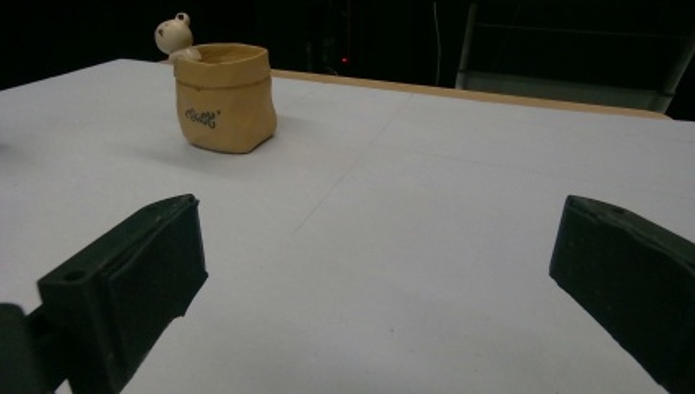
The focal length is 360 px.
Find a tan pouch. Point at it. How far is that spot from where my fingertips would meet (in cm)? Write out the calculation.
Where the fingertips would meet: at (374, 224), depth ≈ 11.2 cm
Tan pouch: at (225, 97), depth ≈ 27.8 cm
Forward = object depth − fingertip depth = 27.8 − 11.2 = 16.6 cm
Right of the fingertips ≈ -10.4 cm
Down from the fingertips ≈ -8.7 cm
Total distance = √(forward² + right² + down²) = √(16.6² + (-10.4)² + (-8.7)²) = 21.4 cm
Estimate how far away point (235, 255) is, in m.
0.204
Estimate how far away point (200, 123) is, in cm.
29.5
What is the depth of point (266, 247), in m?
0.209
